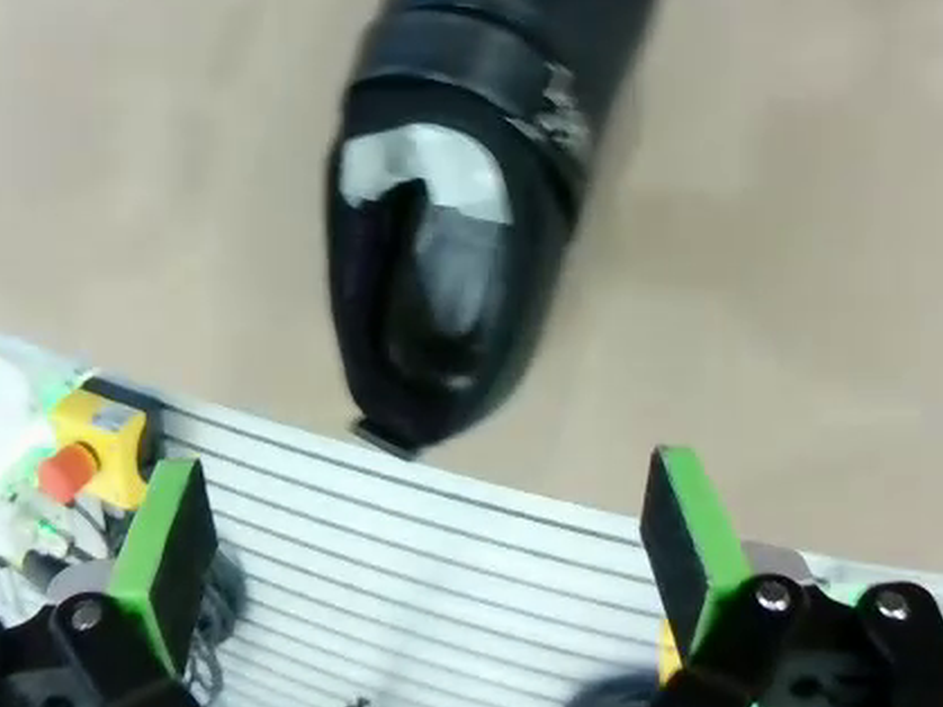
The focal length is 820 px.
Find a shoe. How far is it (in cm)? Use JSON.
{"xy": [487, 66], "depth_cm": 21.2}
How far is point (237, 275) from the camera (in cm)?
37.3
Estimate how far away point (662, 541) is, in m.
0.120
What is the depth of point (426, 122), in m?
0.214
